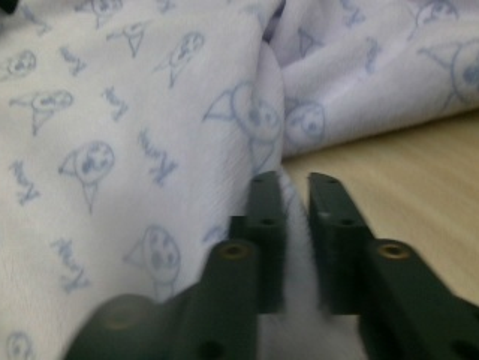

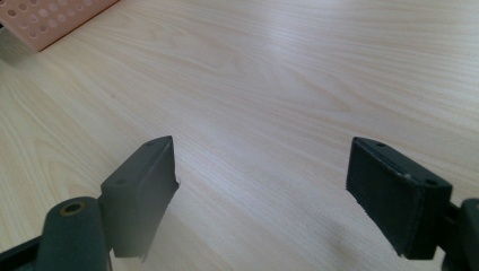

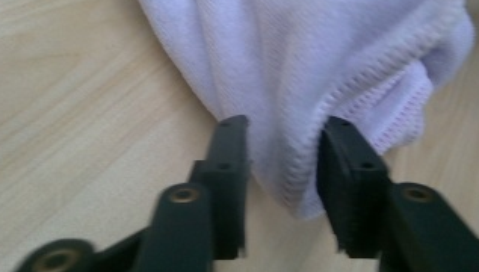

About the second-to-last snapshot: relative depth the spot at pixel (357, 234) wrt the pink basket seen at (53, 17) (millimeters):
-217
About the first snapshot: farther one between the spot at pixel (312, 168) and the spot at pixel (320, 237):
spot at pixel (312, 168)
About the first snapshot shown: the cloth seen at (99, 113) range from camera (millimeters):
168
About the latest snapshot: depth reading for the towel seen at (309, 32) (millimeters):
89
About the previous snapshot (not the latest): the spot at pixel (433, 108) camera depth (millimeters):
165
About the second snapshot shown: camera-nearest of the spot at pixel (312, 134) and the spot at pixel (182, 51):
spot at pixel (312, 134)
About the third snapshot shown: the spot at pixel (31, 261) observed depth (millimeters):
57
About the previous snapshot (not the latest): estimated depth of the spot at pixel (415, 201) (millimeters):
65
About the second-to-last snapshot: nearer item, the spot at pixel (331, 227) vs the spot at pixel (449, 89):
spot at pixel (331, 227)
